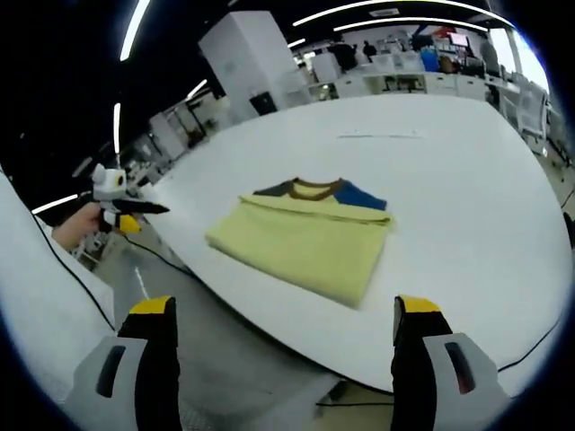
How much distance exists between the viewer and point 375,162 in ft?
1.31

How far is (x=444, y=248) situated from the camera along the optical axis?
0.650 ft

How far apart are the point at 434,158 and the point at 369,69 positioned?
7.901ft

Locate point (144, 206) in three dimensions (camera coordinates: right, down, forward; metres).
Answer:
(-0.320, -0.021, 0.351)

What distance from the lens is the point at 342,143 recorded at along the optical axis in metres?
0.53

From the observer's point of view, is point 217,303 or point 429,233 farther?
point 217,303

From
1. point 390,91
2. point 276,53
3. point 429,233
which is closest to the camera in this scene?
point 429,233

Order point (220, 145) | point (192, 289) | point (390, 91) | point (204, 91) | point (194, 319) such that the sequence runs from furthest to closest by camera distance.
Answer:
point (204, 91) > point (390, 91) > point (220, 145) > point (192, 289) > point (194, 319)

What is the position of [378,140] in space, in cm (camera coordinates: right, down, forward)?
(27.1, -21.7, 46.9)

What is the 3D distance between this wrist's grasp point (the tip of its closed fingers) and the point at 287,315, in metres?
0.14

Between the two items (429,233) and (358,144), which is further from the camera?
(358,144)

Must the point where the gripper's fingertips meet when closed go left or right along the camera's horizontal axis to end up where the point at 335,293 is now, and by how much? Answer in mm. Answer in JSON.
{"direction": "right", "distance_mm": 57}

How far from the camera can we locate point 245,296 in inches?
11.28

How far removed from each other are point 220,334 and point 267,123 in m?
1.20

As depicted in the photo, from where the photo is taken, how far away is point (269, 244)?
1.149 feet

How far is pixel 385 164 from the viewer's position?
1.250ft

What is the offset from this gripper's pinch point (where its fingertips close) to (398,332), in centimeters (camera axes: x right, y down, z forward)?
(4.6, 0.3, -5.8)

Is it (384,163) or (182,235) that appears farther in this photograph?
(182,235)

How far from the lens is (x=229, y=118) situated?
3.33 meters

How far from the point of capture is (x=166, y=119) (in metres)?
4.52

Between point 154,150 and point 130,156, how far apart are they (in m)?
0.83

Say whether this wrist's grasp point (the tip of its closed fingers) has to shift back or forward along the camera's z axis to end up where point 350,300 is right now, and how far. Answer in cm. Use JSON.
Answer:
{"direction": "forward", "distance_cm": 8.9}

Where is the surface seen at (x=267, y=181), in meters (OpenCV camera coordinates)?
(-0.048, -0.098, 0.536)

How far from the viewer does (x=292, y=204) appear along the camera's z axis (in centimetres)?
39.7

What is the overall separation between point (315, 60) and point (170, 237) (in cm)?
259.4

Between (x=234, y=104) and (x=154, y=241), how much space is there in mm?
3271

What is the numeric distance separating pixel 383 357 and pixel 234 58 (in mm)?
3567
